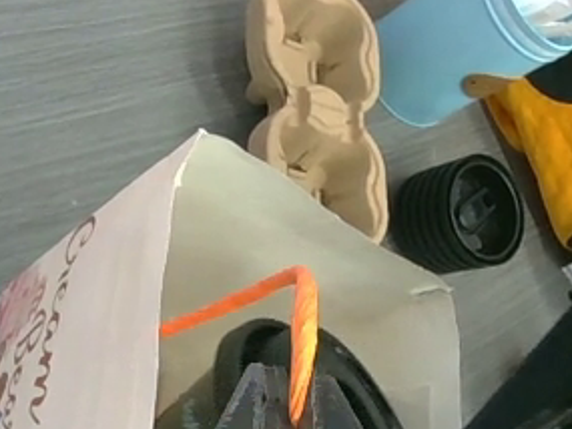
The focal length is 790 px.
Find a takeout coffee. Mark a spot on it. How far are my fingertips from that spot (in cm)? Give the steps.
Where the fingertips would meet: at (291, 381), depth ≈ 14.9 cm
Takeout coffee: at (458, 211), depth ≈ 62.8 cm
Forward = object depth − fingertip depth = 62.8 − 14.9 = 47.9 cm
Right of the fingertips ≈ 12.3 cm
Down from the fingertips ≈ -7.7 cm
Straight-line distance = √(forward² + right² + down²) = √(47.9² + 12.3² + (-7.7)²) = 50.0 cm
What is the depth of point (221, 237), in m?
0.281
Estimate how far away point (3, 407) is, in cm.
27.6
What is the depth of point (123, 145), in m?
0.533
